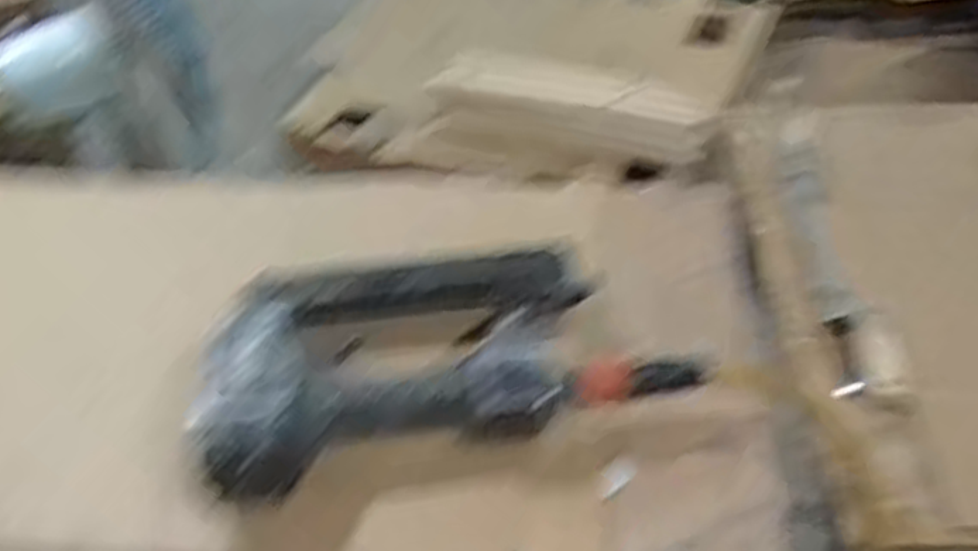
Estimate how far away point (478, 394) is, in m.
0.56
